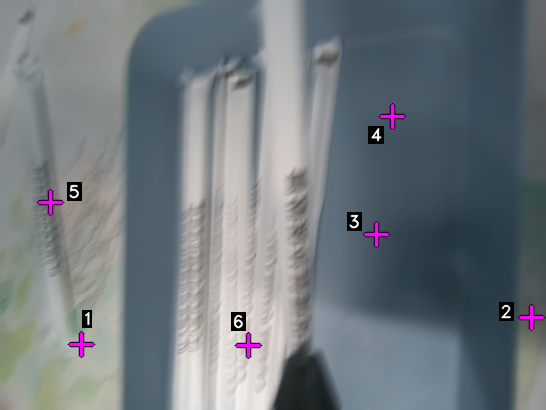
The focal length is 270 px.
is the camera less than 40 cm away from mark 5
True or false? true
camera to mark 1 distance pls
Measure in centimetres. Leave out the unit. 24.1
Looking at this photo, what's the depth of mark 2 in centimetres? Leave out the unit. 11.2
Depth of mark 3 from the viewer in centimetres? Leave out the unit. 14.0
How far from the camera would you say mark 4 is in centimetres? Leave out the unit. 13.7
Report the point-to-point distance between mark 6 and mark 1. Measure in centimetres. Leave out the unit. 17.1
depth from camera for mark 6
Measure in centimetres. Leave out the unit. 16.5
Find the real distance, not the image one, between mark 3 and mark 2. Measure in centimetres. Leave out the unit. 7.7
